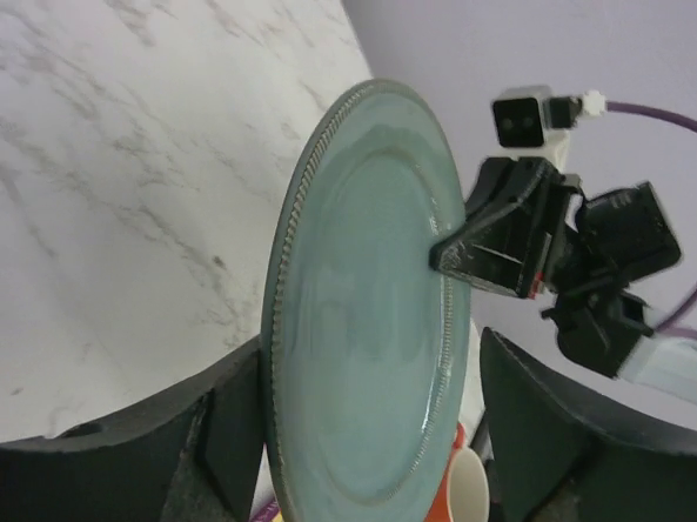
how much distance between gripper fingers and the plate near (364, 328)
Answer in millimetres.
57 millimetres
